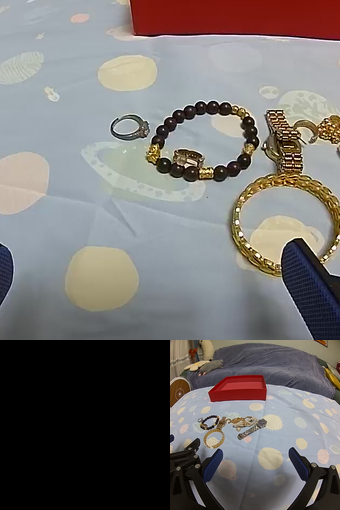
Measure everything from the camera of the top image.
### What's the additional depth of point (236, 122) compared with point (30, 221)?
That's about 4.0 cm.

### What's the additional depth of the empty red box seen at (255, 8) compared with point (203, 230)?
That's about 8.5 cm.

### What's the additional depth of the counter seen at (40, 94) compared with point (48, 326)?
That's about 10.0 cm.

### distance from camera to point (42, 135)?
Approximately 20.5 cm.

### what is distance of point (268, 140) to the camera
The depth is 19.2 cm.

